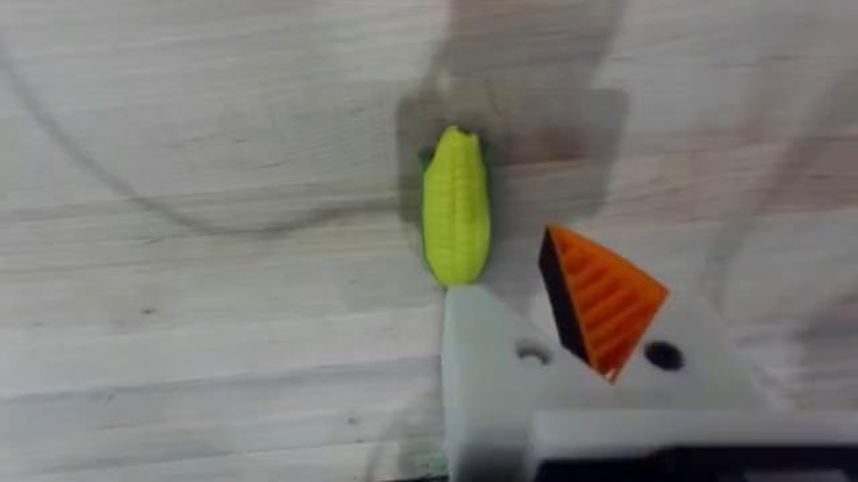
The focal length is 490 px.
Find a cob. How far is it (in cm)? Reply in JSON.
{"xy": [456, 208], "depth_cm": 21.9}
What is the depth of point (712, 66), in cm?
21.7
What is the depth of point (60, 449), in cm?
32.8
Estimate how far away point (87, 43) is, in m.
0.200
